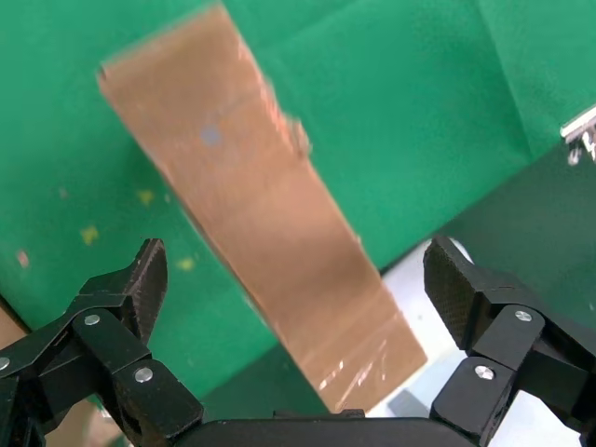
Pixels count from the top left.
<question>depth of pixel x=226, y=386</question>
<answer>443 mm.</answer>
<question>Is it pixel x=455, y=125 or pixel x=85, y=119 that's closer to the camera?</question>
<answer>Pixel x=85, y=119.</answer>
<question>For this image, is pixel x=517, y=55 less than 900 mm away from the camera?</question>
<answer>Yes.</answer>
<question>Checking: how far is pixel x=556, y=140 from my camera right now?</question>
<answer>545 mm.</answer>
<question>What depth does the camera see pixel x=318, y=284 at?</question>
<answer>177 mm.</answer>
<question>what's the real distance pixel x=85, y=119 to pixel x=556, y=140</question>
<answer>555 mm.</answer>
<question>How far is pixel x=510, y=61 from me, looking through this camera?</question>
<answer>497 mm.</answer>
